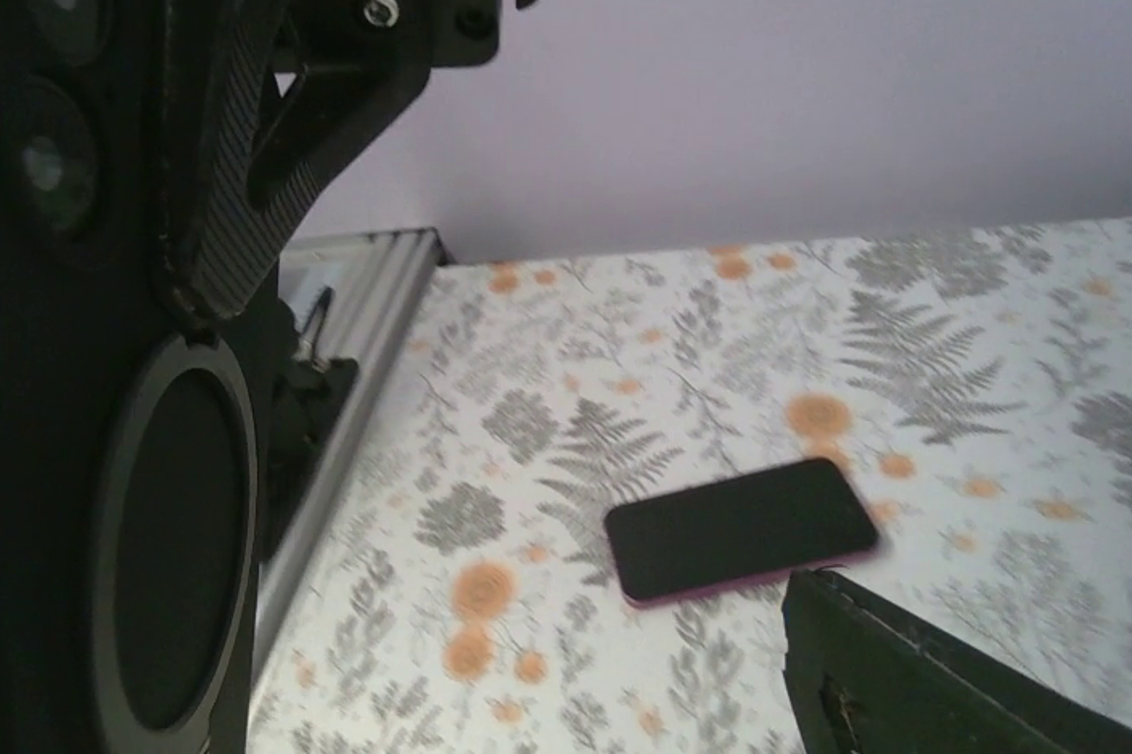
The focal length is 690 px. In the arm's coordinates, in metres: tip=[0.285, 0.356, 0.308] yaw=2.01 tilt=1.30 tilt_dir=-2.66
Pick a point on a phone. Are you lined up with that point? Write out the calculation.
Phone: at (721, 536)
Where the gripper would land if lowered vertically: below the image
Offset right in the image: about 0.091 m
Offset up in the image: about 0.195 m
Image right, in the arm's axes = (cos(yaw), sin(yaw)) = (cos(2.01), sin(2.01)) = (-0.425, 0.905)
Image up, in the arm's axes = (-sin(yaw), cos(yaw)) = (-0.905, -0.425)
Move = offset right * image right + offset up * image up = 0.091 * (-0.425, 0.905) + 0.195 * (-0.905, -0.425) = (-0.215, -0.001) m
Goal = tip + move = (0.285, 0.356) + (-0.215, -0.001) = (0.070, 0.355) m
Distance to move = sqrt((-0.215)^2 + (-0.001)^2) = 0.215 m
Lined up (within 0.02 m)? 0.215 >= 0.02, so no
